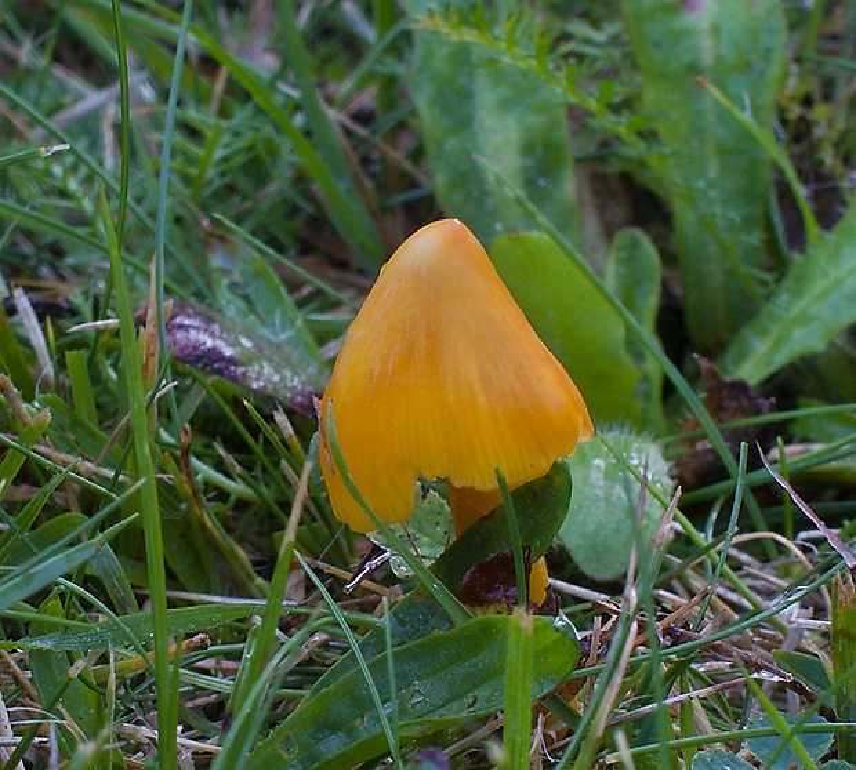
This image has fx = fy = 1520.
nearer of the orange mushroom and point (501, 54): orange mushroom
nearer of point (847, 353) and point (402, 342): point (402, 342)
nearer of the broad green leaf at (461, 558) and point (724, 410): broad green leaf at (461, 558)
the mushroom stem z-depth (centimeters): 16.6
